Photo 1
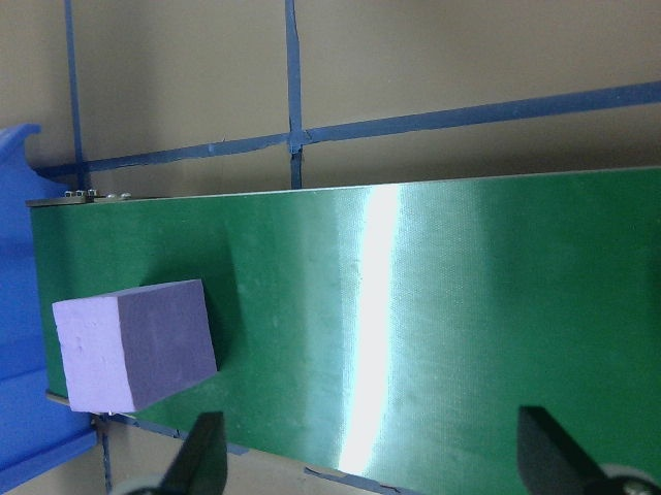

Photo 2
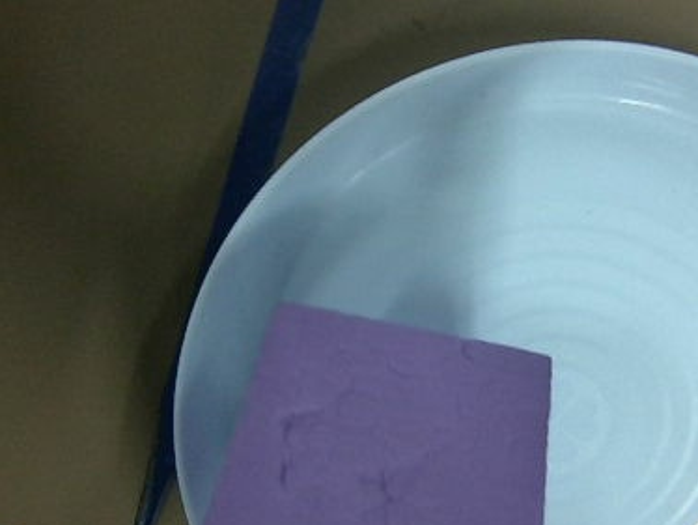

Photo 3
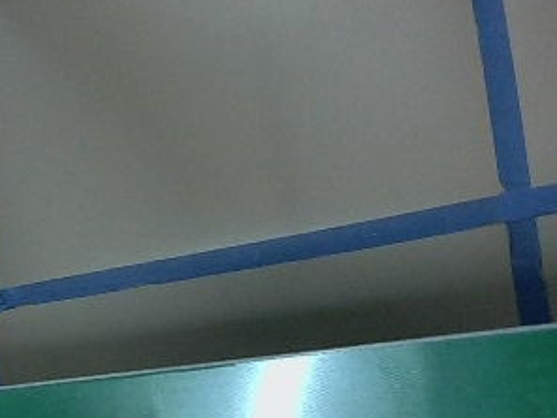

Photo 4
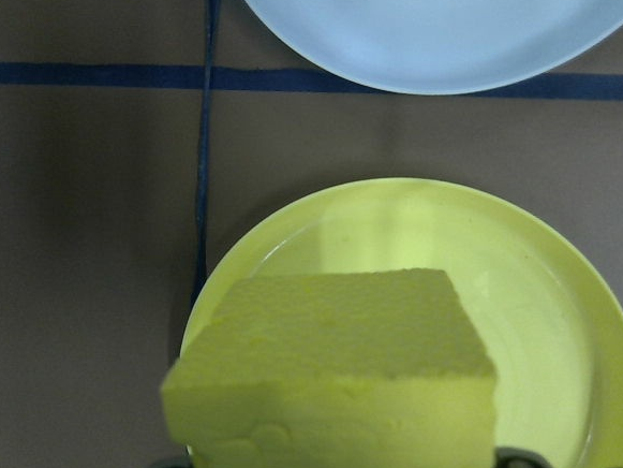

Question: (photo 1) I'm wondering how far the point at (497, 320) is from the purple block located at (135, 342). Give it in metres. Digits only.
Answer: 0.177

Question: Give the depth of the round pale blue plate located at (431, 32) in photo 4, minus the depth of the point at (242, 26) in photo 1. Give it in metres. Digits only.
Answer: -0.129

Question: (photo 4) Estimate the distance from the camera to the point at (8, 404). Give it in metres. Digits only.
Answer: 0.263

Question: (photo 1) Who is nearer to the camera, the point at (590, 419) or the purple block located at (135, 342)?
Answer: point at (590, 419)

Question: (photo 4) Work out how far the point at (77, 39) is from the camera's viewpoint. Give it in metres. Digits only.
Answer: 0.237

